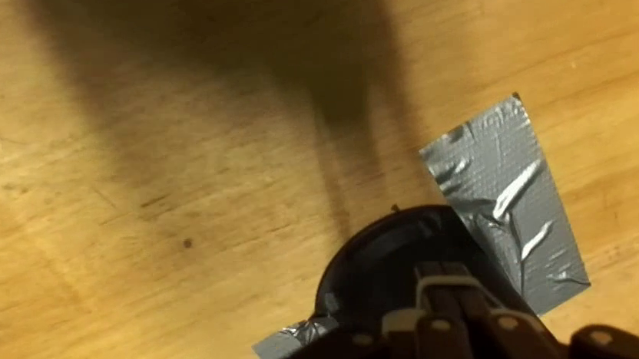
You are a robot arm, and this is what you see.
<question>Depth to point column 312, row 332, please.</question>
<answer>27.2 centimeters</answer>
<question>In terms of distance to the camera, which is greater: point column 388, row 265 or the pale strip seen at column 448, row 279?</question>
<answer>point column 388, row 265</answer>
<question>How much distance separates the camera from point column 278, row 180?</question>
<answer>23.7 centimeters</answer>
